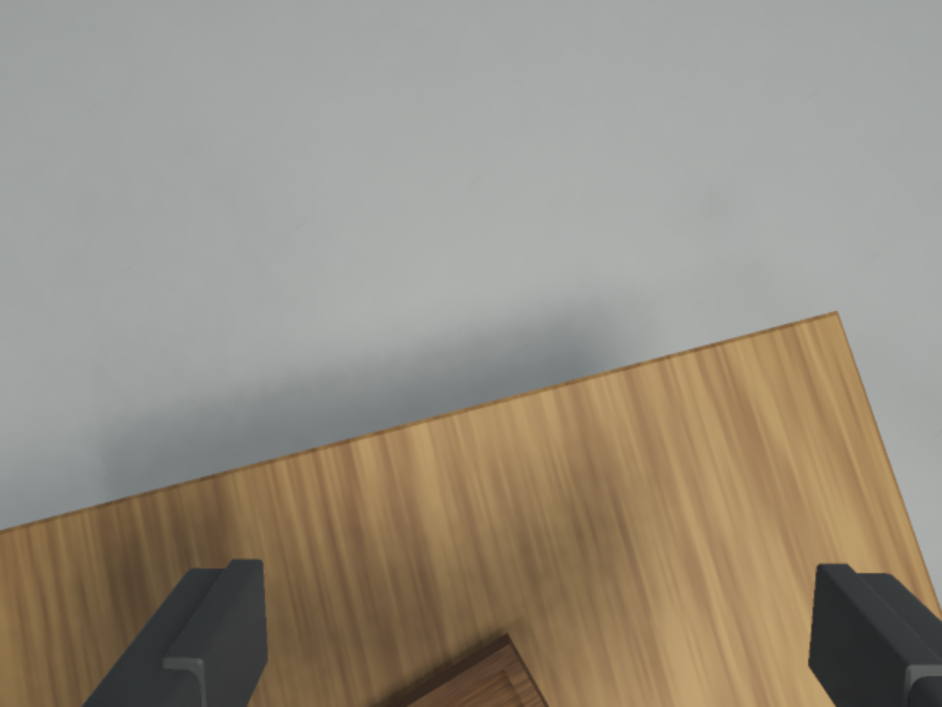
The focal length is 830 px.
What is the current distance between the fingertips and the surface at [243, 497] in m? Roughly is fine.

Distance from the fingertips to the surface at [243, 497]: 0.20 m.

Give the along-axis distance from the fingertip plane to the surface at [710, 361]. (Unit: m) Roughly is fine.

In the gripper's forward direction, the gap from the tips to the surface at [710, 361] measures 0.19 m.

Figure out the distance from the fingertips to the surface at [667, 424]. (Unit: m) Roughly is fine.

The surface at [667, 424] is located 0.19 m from the end effector's fingertips.

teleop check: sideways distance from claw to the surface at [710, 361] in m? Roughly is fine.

The left/right gap between the gripper fingers and the surface at [710, 361] measures 0.08 m to the right.

